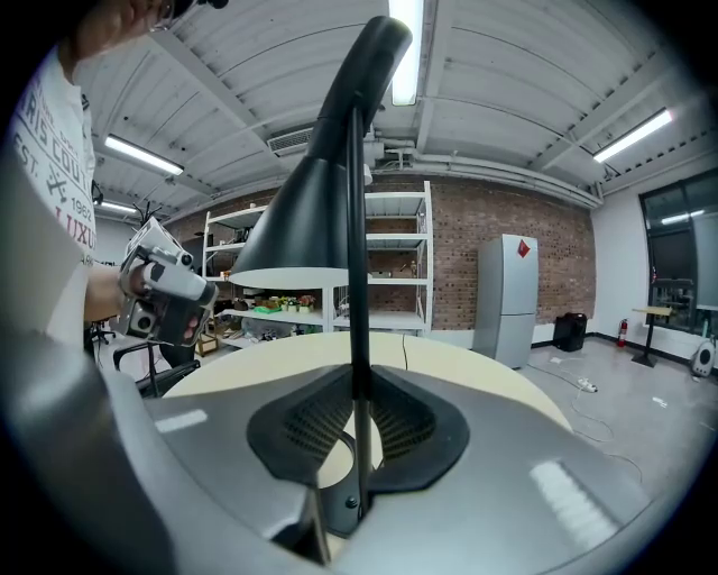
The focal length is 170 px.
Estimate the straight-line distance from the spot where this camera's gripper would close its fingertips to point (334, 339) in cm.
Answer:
68.9

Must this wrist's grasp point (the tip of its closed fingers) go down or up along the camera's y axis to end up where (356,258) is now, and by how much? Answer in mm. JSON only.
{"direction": "up", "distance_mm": 69}

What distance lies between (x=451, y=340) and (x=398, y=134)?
282.3 centimetres

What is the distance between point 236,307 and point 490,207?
376.7 cm

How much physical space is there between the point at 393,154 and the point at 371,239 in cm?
134.3

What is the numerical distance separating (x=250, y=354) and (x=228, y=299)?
279.7 cm

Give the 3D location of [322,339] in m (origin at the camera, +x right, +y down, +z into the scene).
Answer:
(-0.181, 0.251, 0.744)

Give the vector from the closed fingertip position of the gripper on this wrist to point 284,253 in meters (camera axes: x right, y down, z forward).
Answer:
(-0.047, -0.075, 0.003)

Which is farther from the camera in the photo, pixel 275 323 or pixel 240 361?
pixel 275 323

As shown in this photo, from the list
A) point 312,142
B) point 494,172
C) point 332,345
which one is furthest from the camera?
point 494,172

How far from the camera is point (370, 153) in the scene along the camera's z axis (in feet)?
5.759

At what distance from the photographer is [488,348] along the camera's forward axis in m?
1.618

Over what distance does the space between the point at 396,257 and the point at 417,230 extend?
1.469ft

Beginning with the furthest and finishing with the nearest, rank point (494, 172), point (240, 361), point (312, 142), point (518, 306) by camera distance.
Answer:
point (494, 172), point (518, 306), point (240, 361), point (312, 142)

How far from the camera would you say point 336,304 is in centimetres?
183.7

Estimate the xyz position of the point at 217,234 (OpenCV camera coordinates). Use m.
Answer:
(-2.762, -0.970, 2.573)

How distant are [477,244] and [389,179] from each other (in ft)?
5.027

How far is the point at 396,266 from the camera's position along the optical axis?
2171 mm

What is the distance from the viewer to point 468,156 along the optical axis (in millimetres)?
1917

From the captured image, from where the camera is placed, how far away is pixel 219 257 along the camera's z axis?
102.25 inches

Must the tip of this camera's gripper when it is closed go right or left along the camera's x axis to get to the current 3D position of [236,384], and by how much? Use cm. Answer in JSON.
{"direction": "left", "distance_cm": 34.3}

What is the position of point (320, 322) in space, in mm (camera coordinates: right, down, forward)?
(-430, 390, 1691)

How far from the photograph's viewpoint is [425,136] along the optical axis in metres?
1.519

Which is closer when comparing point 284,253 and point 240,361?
point 284,253

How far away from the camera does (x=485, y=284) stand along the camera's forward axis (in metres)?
1.788

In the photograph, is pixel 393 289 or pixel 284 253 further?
pixel 393 289

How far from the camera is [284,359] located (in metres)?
0.539
